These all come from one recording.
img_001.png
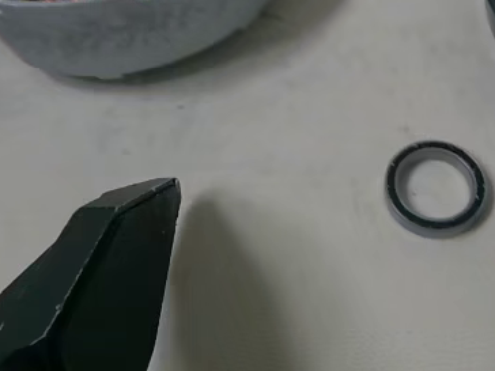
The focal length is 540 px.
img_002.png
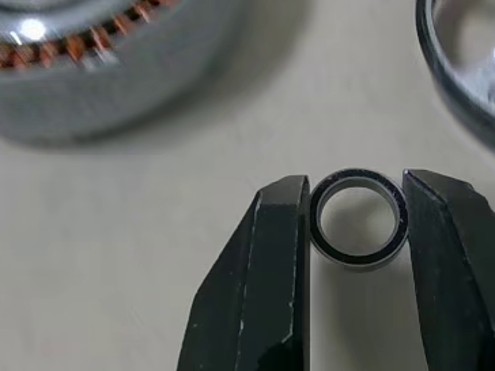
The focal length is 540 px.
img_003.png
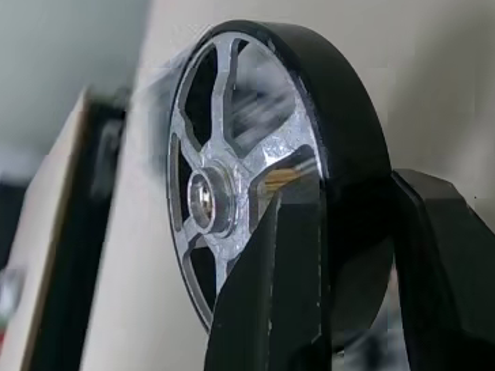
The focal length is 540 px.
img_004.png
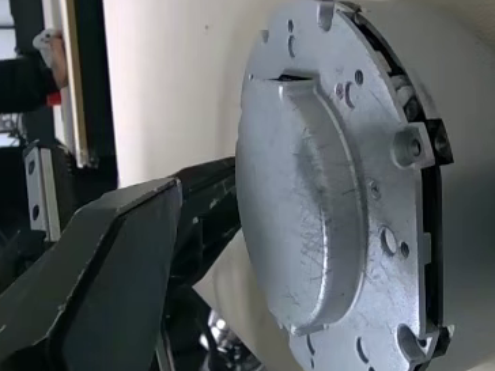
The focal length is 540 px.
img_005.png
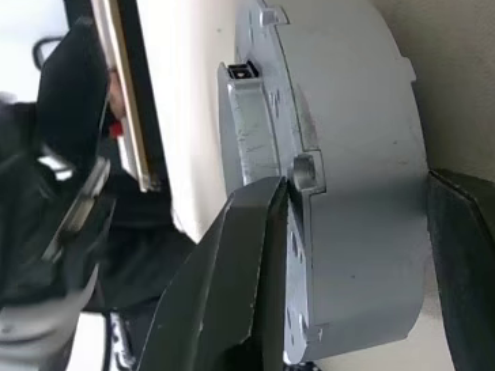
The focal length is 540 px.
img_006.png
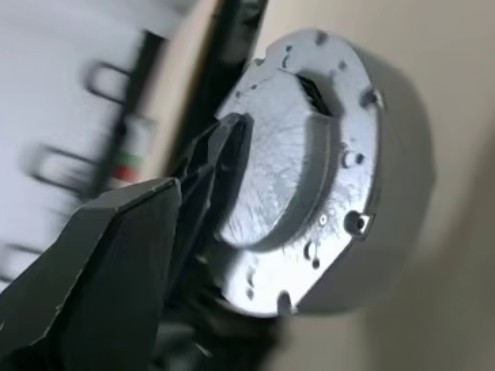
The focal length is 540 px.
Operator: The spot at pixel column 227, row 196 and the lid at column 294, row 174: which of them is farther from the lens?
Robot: The spot at pixel column 227, row 196
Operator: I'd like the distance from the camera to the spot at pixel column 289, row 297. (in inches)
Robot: 6 inches
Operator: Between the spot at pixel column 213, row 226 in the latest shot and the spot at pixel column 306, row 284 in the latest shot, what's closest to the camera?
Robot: The spot at pixel column 306, row 284 in the latest shot
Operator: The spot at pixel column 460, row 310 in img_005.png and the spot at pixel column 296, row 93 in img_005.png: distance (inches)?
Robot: 2 inches
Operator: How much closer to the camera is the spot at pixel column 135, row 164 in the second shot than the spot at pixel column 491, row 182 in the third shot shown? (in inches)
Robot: 2 inches
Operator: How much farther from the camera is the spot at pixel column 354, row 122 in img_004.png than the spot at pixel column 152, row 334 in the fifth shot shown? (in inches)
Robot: 1 inch
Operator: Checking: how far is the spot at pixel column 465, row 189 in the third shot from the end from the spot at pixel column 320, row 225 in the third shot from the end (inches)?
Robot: 1 inch
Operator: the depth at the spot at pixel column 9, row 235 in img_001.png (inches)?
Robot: 5 inches
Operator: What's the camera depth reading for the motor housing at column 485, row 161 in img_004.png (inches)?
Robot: 3 inches
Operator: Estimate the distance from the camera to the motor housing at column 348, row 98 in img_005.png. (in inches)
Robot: 4 inches
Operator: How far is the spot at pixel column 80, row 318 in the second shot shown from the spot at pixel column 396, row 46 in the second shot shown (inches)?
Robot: 4 inches
